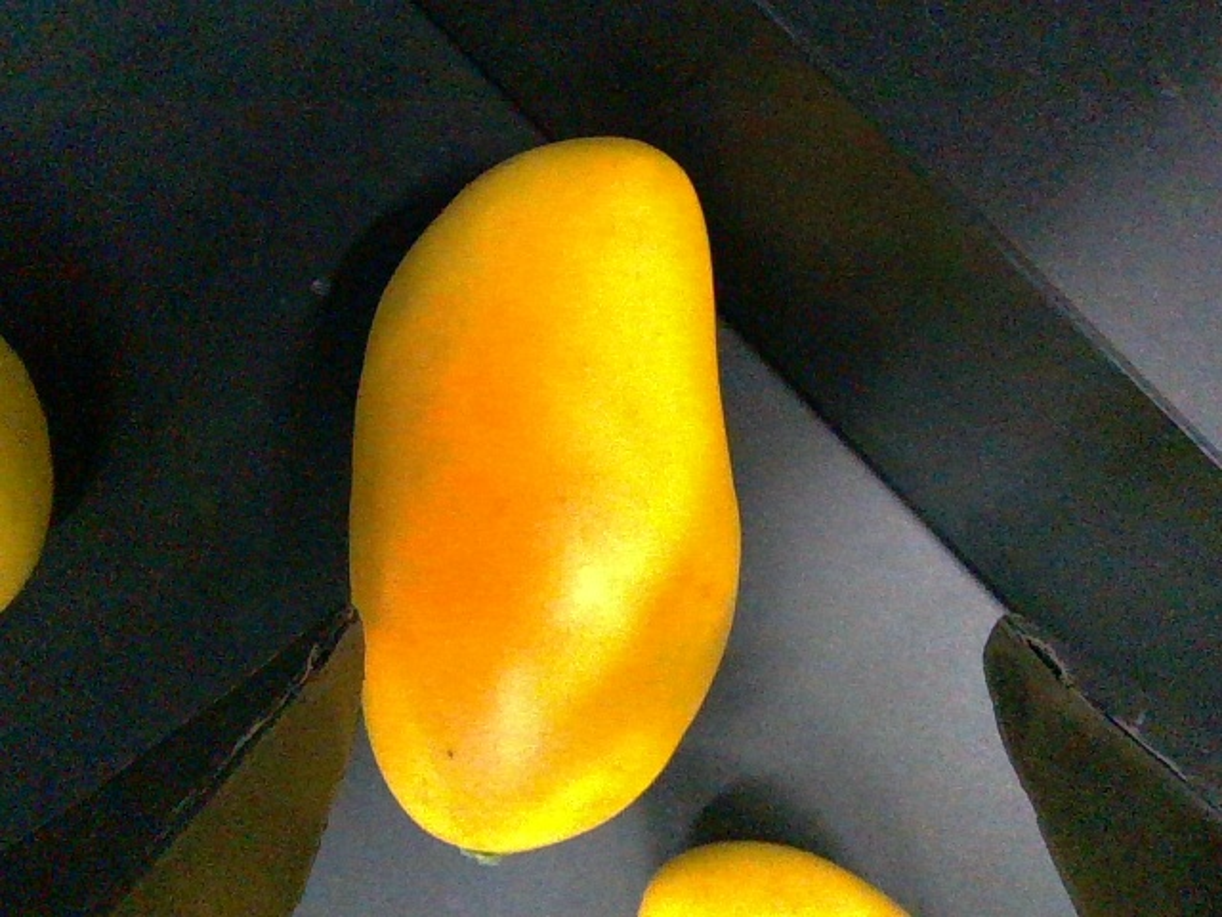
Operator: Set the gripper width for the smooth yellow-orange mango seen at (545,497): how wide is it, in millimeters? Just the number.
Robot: 60
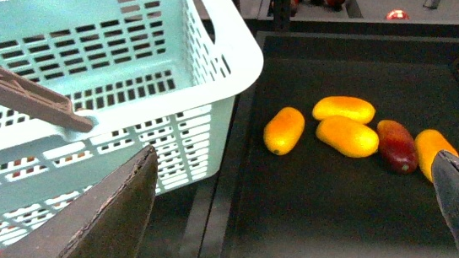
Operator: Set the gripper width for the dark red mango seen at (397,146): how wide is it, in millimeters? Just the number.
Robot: 62
